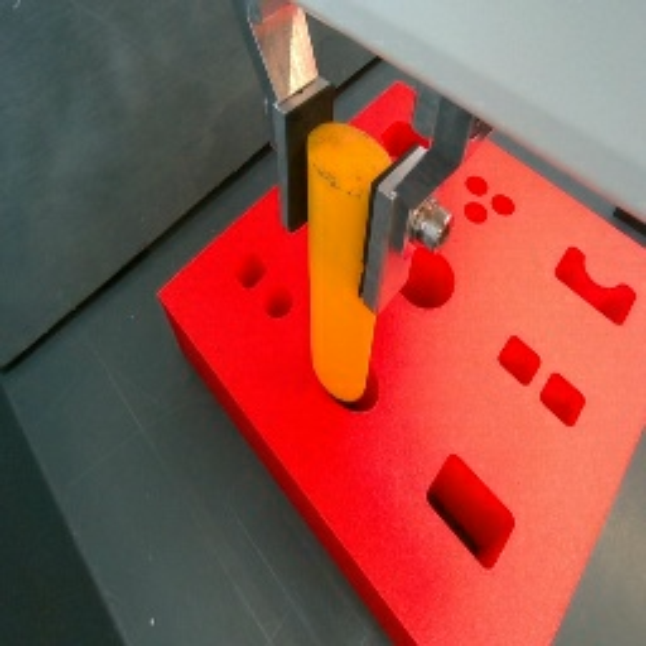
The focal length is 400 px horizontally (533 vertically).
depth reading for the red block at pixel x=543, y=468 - 18.8 centimeters
